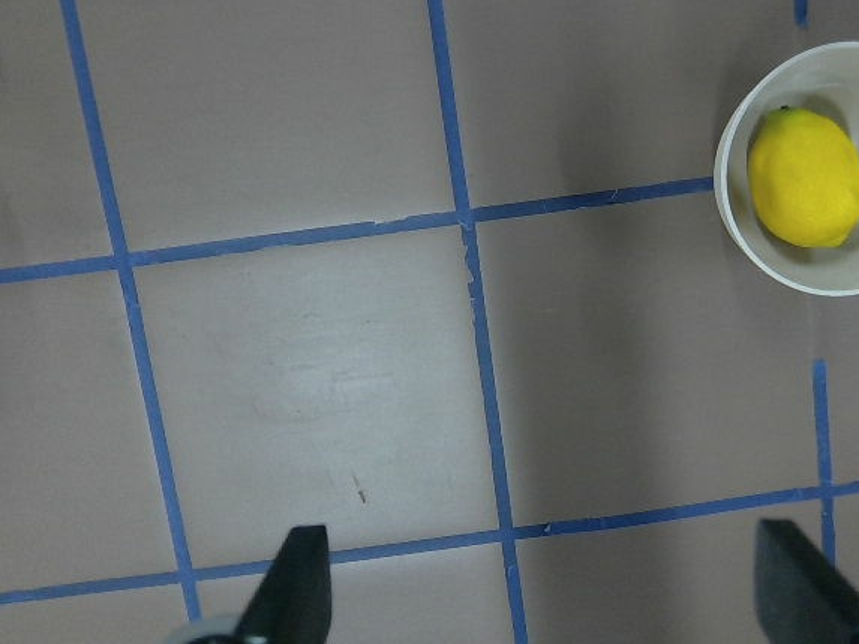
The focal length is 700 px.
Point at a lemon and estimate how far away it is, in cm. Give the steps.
Pixel: (807, 180)
Edges: (807, 110), (807, 247)
Size in pixels = 247 - 110 = 137 px
True size ~ 8.7 cm
Distance from the camera = focal length * true size / size in pixels = 700 * 8.7 / 137 = 44.5 cm
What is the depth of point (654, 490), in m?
0.518
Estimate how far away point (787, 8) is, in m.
0.467
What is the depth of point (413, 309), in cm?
49.2
